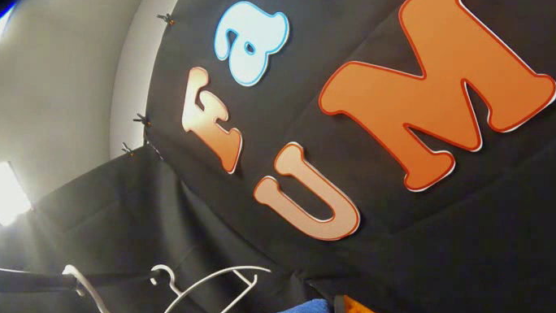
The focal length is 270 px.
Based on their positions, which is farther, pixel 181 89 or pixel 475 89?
pixel 181 89

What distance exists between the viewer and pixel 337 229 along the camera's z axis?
0.675 meters

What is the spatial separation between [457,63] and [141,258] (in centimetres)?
124.4

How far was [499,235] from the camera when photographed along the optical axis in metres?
0.395

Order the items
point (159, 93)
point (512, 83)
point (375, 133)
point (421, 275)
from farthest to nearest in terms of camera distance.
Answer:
1. point (159, 93)
2. point (421, 275)
3. point (375, 133)
4. point (512, 83)

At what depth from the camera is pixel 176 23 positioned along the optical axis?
2.545 ft

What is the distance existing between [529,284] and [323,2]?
0.963 metres

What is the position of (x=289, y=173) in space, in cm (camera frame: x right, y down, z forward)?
(3.1, 5.1, 68.4)

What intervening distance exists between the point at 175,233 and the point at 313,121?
735mm

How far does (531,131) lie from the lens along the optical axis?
0.949 feet

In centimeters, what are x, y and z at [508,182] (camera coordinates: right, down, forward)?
(43.1, 4.1, 34.8)

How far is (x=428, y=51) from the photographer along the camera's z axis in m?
0.365

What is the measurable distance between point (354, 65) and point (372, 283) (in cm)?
73.2

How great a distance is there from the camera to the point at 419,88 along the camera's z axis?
402 mm

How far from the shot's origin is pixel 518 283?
395 mm

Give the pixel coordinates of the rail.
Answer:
[13,279]

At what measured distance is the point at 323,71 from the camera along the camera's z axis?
51.7cm

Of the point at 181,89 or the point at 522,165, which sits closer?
the point at 522,165
